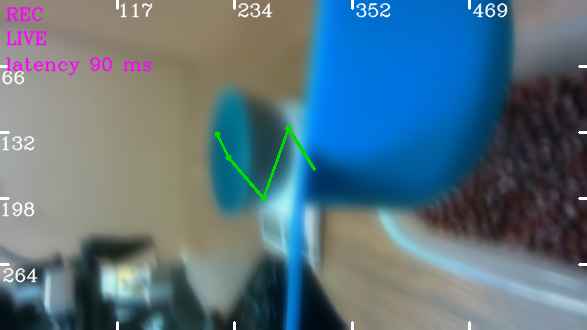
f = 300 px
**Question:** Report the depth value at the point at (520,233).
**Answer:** 6.4 in

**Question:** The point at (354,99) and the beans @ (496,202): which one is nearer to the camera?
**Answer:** The point at (354,99)

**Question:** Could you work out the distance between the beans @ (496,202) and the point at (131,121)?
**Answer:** 44.0 in

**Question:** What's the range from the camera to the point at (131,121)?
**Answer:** 41.1 in

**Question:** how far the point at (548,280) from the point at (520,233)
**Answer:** 1.1 in

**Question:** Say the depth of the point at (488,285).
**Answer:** 8.2 in

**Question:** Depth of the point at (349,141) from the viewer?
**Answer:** 3.5 in

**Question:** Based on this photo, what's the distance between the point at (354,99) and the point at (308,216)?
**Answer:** 11.7 in

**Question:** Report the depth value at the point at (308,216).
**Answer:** 14.6 in

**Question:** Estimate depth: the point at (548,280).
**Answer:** 5.5 in

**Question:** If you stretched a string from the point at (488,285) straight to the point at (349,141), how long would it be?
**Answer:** 7.7 in

